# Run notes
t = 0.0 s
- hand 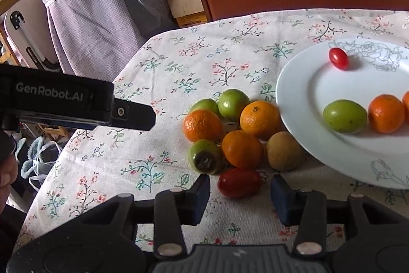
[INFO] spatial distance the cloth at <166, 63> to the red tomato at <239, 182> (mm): 258
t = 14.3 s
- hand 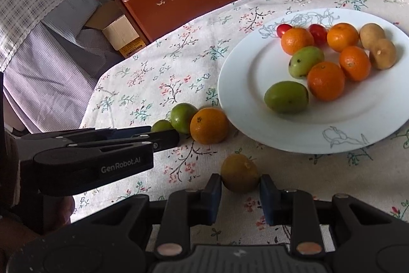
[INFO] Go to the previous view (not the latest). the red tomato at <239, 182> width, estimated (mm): 22
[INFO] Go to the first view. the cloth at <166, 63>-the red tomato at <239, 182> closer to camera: red tomato
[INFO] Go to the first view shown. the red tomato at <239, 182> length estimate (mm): 32
